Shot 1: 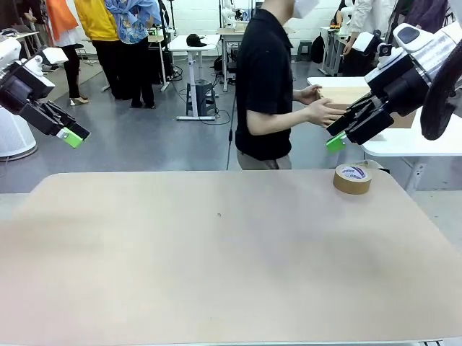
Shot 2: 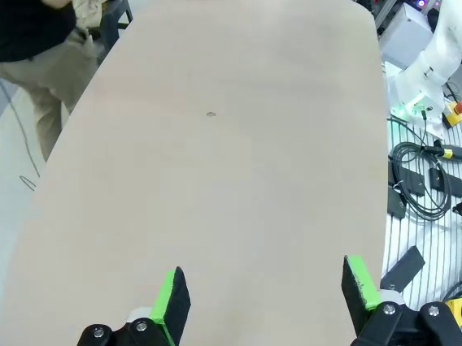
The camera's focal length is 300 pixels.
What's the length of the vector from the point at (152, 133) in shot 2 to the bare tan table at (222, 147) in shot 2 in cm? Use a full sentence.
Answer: The estimated distance from the bare tan table at (222, 147) in shot 2 to the point at (152, 133) in shot 2 is 11.9 cm.
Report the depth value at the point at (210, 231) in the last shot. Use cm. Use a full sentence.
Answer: The point at (210, 231) in the last shot appears at a camera distance of 43.1 cm.
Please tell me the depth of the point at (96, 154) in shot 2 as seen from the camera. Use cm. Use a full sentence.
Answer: The image puts the point at (96, 154) in shot 2 at a depth of 44.6 cm.
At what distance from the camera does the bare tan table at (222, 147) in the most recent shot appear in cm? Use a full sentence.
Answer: The bare tan table at (222, 147) in the most recent shot has a depth from the camera of 48.5 cm.
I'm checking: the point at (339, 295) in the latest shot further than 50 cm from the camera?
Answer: No.
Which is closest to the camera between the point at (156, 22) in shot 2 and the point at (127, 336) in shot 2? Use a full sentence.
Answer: When the point at (156, 22) in shot 2 and the point at (127, 336) in shot 2 are compared by distance to the camera, the closer is the point at (127, 336) in shot 2.
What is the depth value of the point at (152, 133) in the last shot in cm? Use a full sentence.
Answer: The camera sees the point at (152, 133) in the last shot at a depth of 47.6 cm.
